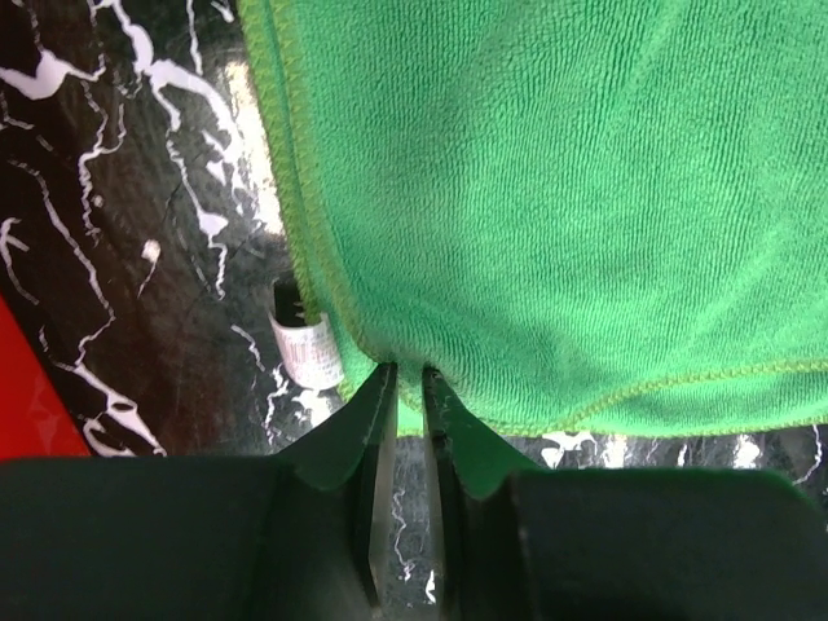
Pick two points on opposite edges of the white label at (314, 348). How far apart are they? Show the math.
Real size ≈ 1.7 cm
Edges: (282, 358), (334, 342)
Size in pixels = sqrt((334 - 282)^2 + (358 - 342)^2) = 54 px
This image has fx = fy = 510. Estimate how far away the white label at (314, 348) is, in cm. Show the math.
Distance from the camera = focal length * real size / size in pixels = 510 * 1.7 / 54 = 16.1 cm
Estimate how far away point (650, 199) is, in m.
0.136
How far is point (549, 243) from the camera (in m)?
0.141
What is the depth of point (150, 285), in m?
0.152
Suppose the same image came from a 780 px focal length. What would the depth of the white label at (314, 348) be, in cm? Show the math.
Distance from the camera = focal length * real size / size in pixels = 780 * 1.7 / 54 = 24.6 cm
